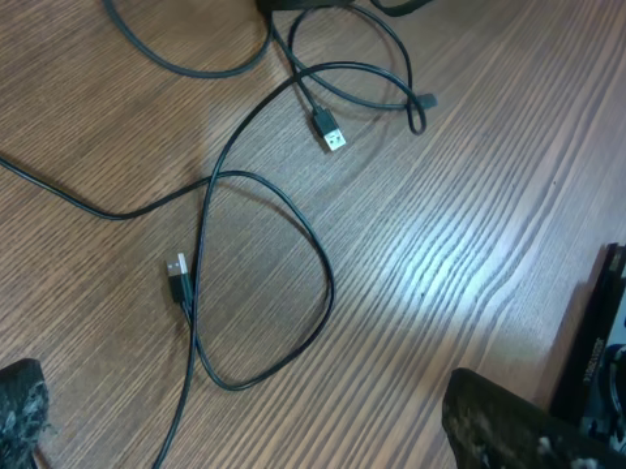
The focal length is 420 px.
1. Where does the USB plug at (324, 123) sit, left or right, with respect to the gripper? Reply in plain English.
I'd say right.
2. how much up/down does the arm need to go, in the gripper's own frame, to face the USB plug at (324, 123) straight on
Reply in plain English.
Target offset 0.9 centimeters up.
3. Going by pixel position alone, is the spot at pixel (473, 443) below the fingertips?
Yes.
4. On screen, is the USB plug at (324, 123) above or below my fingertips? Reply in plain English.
In the camera image, the USB plug at (324, 123) is above the fingertips.
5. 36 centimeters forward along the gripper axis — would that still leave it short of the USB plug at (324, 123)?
no
